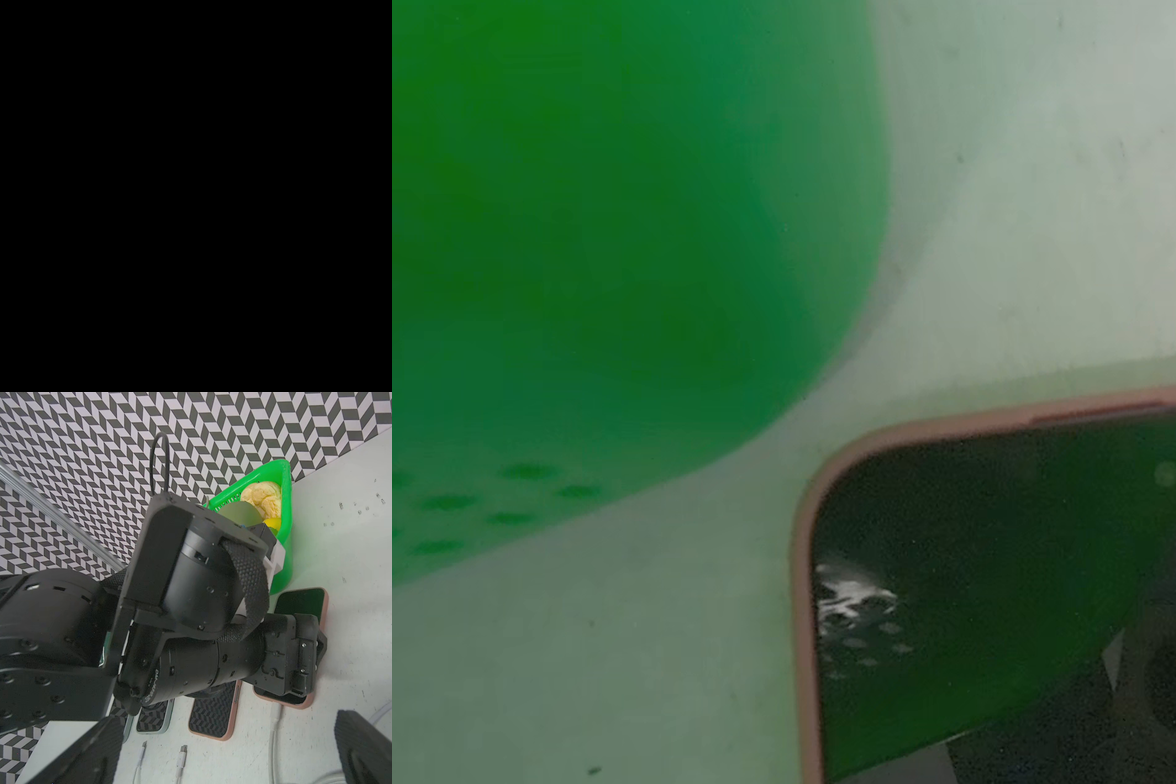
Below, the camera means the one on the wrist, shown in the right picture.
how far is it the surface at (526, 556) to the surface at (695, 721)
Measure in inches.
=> 1.1
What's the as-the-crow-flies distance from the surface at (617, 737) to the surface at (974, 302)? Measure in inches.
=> 2.6
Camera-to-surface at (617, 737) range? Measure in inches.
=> 4.3
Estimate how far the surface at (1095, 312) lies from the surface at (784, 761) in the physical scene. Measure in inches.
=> 2.5
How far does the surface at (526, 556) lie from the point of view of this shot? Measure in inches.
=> 4.6
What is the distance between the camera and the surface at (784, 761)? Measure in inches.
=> 3.9
